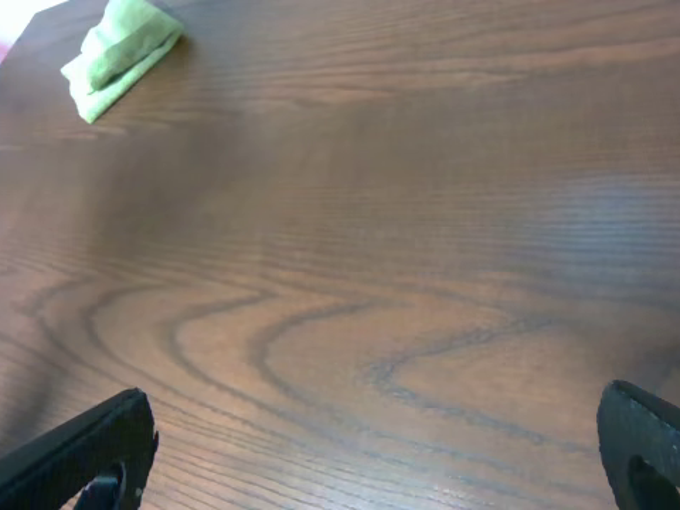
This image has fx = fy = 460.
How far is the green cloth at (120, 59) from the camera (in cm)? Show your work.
True size ≈ 8.6 cm
Edge pixels: (90, 29), (138, 77)
Apparent size = sqrt((138 - 90)^2 + (77 - 29)^2) = 68 px
Depth = focal length * true size / apparent size = 460 * 8.6 / 68 = 58.2 cm
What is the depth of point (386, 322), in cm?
29.4
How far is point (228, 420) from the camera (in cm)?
31.2
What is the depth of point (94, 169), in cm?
53.0
